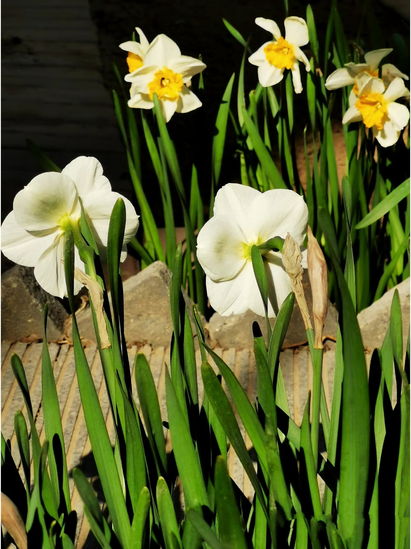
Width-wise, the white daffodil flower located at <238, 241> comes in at 9.0 centimeters.
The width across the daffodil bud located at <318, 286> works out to 1.0 centimeters.
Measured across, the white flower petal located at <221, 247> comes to 4.4 centimeters.
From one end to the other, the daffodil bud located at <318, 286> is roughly 7.6 centimeters.
